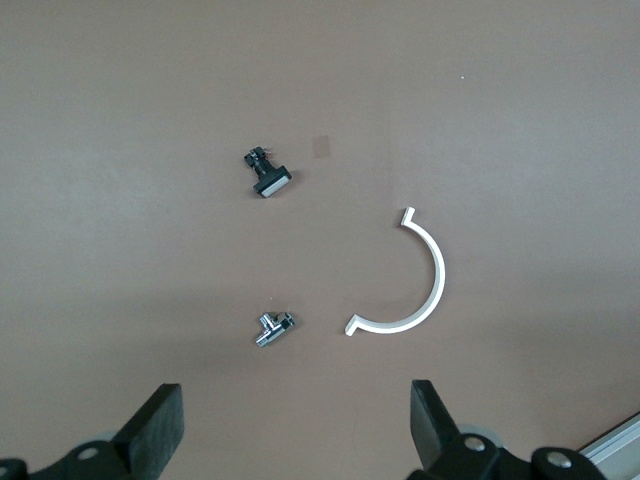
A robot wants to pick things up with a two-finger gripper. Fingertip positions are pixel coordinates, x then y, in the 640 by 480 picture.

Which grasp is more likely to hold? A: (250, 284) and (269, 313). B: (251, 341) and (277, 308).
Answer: B

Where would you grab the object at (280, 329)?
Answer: [[260, 308], [283, 340]]

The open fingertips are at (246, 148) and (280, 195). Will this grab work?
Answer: Yes

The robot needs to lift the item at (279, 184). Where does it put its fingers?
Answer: [[244, 186], [293, 161]]

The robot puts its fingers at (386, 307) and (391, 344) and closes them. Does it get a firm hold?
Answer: Yes

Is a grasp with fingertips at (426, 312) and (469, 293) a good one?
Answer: No

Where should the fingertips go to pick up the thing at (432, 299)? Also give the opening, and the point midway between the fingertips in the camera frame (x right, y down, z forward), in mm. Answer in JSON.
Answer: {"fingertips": [[421, 292], [441, 302]], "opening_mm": 31, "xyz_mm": [151, 75, 539]}

